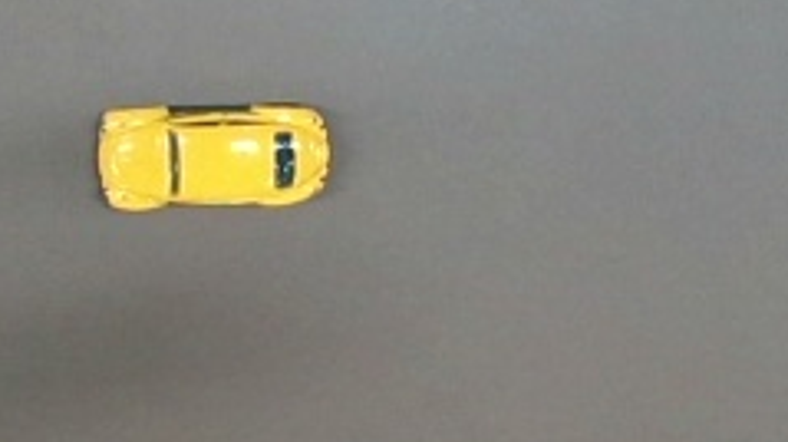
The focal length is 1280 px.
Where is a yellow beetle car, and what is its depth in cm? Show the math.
Pixel: (258, 153)
Edges: (100, 159), (327, 153)
Apparent size = sqrt((327 - 100)**2 + (159 - 153)**2) = 227 px
Real size ~ 10.1 cm
Depth = focal length * real size / apparent size = 1280 * 10.1 / 227 = 57.0 cm
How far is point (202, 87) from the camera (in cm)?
59.8
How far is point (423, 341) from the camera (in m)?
0.613
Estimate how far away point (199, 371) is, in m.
0.614
